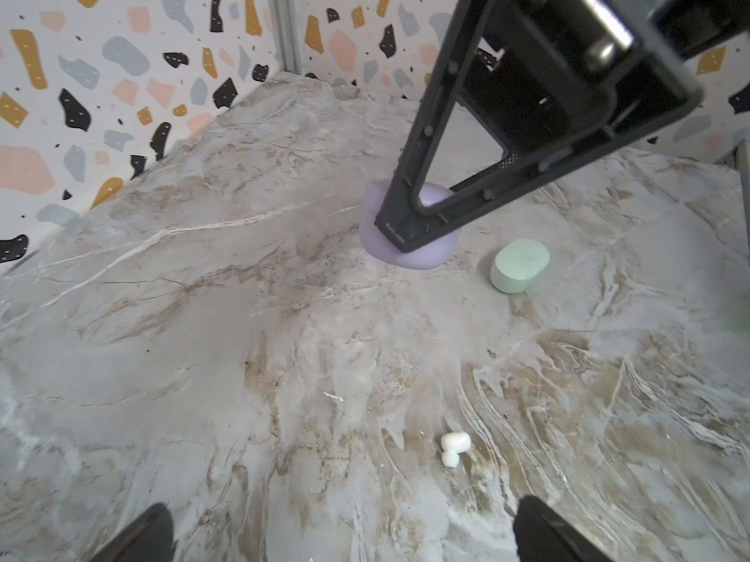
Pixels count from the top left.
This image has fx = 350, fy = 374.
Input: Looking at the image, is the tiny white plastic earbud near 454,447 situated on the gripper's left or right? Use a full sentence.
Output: Measured against the claw, the tiny white plastic earbud near 454,447 lies right.
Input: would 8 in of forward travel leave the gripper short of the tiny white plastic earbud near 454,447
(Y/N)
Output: N.
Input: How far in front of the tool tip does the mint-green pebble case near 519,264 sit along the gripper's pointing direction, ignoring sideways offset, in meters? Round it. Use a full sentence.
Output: Counting only the direction the gripper points, the mint-green pebble case near 519,264 is ahead of the jaw tips by 0.26 m.
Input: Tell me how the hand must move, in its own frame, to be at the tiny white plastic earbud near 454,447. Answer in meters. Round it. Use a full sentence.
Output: The TCP reaches the tiny white plastic earbud near 454,447 after a tool-frame translation of 0.09 m right, 0.10 m down and 0.13 m forward.
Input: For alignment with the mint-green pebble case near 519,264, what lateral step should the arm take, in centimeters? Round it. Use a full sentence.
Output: Laterally, the mint-green pebble case near 519,264 lies away from the gripper tips by 17 cm right.
